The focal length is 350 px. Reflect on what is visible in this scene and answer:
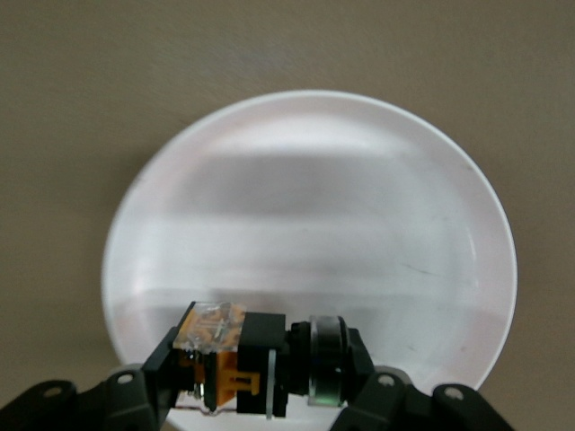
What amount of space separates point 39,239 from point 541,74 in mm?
246

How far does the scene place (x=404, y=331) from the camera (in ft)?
0.585

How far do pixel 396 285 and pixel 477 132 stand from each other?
0.266 ft

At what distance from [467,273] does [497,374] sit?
0.067m

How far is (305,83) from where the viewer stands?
0.153 metres

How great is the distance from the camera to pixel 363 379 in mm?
116

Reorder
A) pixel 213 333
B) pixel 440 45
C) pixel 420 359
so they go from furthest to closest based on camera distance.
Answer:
pixel 420 359 > pixel 440 45 > pixel 213 333

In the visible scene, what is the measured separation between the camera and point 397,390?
4.20 inches

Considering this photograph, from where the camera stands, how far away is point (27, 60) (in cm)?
15.0

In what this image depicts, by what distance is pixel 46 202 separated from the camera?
164 millimetres

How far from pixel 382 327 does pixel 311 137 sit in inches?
4.03

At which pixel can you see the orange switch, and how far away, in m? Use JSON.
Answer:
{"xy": [232, 361], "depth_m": 0.122}

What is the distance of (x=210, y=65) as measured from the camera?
0.151 meters

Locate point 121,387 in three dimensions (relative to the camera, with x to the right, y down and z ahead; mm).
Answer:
(-52, 53, 107)

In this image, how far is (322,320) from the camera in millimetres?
139

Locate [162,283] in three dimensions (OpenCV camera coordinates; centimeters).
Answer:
(-6.2, 3.2, 16.9)

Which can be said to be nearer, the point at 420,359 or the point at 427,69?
the point at 427,69

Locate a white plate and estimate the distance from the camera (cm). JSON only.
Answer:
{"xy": [359, 180], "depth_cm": 16.0}

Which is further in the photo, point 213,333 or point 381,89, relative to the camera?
point 381,89
